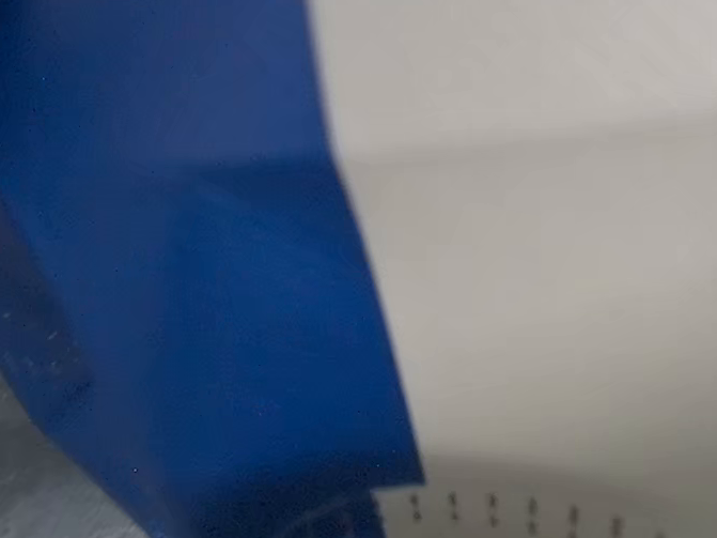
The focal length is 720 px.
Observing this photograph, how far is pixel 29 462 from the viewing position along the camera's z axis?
0.687 feet

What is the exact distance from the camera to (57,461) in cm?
21.1

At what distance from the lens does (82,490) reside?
8.30 inches

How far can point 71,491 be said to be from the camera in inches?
8.27

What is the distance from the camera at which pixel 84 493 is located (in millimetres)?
211

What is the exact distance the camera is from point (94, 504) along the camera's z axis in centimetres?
21.1

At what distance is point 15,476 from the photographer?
208 mm
